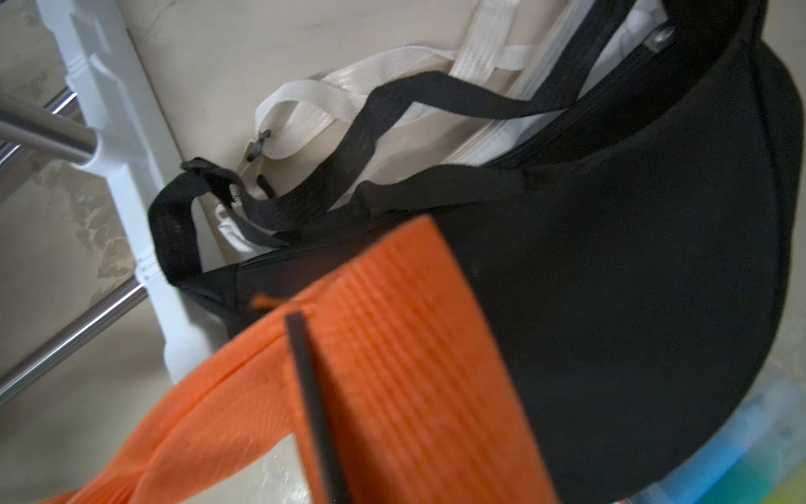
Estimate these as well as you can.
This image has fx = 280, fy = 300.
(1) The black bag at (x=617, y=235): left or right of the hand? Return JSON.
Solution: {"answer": "right"}
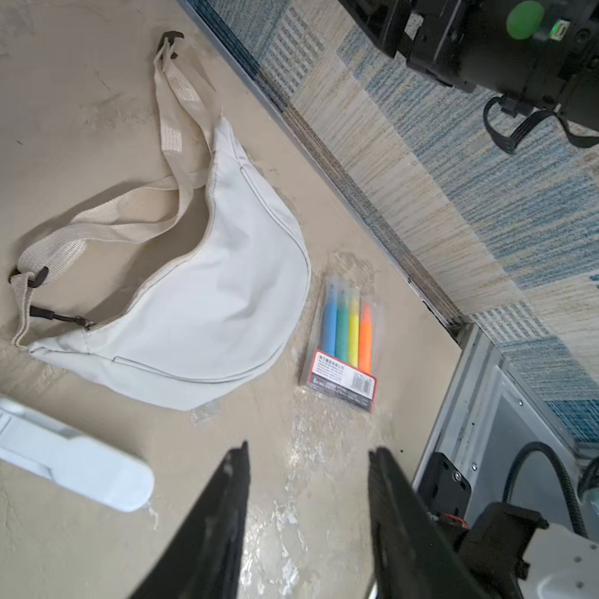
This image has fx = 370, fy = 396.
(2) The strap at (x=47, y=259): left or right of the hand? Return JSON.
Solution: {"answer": "left"}
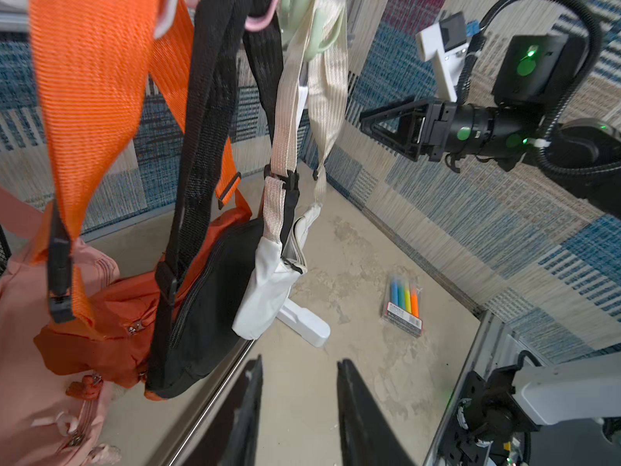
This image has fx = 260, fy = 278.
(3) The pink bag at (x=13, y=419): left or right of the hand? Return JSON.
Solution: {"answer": "left"}
